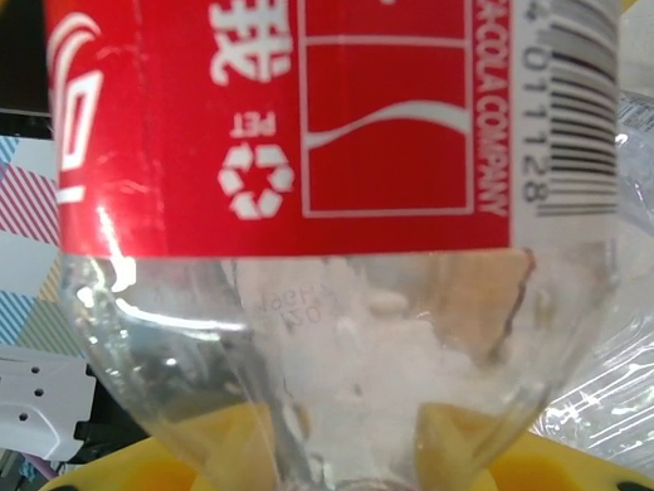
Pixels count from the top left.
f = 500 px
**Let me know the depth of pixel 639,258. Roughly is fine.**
Measured from the camera, pixel 639,258 is 0.24 metres away.

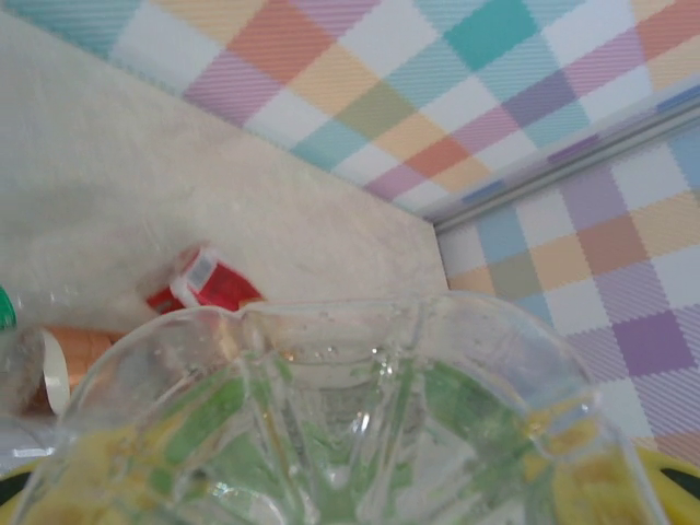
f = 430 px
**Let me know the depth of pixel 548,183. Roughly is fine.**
Measured from the camera, pixel 548,183 is 0.80 metres away.

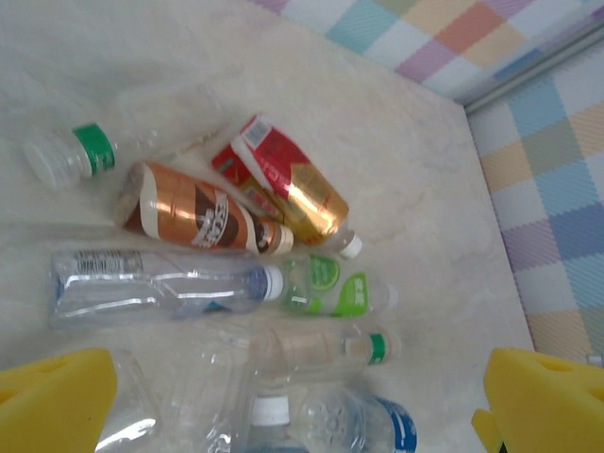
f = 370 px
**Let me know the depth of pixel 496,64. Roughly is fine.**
Measured from the camera, pixel 496,64 is 0.73 metres away.

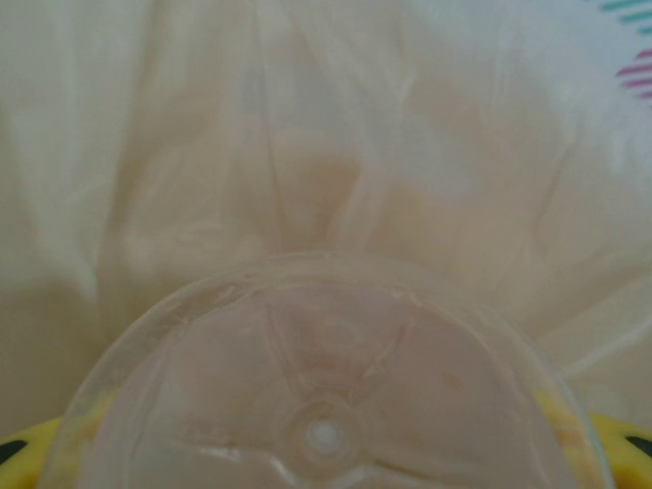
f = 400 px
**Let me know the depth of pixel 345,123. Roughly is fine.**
Measured from the camera, pixel 345,123 is 0.13 metres away.

